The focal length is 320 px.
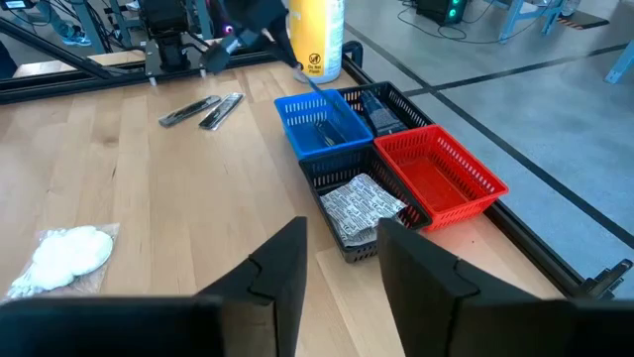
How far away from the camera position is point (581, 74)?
8.116 ft

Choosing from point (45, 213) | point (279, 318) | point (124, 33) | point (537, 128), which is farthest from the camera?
point (124, 33)

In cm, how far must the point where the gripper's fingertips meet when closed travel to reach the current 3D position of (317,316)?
26.1

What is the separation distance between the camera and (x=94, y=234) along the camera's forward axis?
39.3 centimetres

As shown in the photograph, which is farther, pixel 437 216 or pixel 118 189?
pixel 118 189

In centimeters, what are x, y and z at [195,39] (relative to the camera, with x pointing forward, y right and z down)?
(73.5, -27.4, -32.0)

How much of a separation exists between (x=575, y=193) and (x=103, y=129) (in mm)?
1956

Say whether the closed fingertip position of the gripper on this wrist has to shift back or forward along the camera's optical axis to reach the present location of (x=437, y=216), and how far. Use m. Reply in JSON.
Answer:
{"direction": "forward", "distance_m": 0.254}

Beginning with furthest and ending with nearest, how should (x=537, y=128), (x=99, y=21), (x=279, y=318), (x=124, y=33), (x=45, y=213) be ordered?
(x=124, y=33), (x=537, y=128), (x=99, y=21), (x=45, y=213), (x=279, y=318)

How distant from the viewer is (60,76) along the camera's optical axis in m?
0.668

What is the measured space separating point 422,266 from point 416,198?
330 millimetres

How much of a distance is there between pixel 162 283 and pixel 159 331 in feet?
1.245

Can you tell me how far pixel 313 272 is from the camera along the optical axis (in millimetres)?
374

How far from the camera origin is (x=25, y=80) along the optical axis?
65.7cm

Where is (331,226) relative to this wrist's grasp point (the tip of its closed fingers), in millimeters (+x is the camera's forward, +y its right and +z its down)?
(267, 9, 38)

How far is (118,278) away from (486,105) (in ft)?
7.662

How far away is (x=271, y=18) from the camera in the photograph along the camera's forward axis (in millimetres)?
372

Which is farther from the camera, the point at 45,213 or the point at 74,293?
the point at 45,213

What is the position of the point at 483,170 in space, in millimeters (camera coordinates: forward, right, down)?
(426, 226, -11)

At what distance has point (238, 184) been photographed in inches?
18.79

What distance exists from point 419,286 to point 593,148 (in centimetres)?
237.2

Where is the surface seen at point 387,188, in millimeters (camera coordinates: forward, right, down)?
(432, 98, 14)

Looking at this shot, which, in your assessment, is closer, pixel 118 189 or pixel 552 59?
pixel 118 189

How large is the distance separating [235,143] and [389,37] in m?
2.894

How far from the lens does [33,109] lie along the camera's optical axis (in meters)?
0.619

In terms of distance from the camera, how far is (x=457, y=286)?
0.206 feet

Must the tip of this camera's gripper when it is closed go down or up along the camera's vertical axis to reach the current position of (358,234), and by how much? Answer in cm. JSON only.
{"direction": "down", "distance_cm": 4.7}
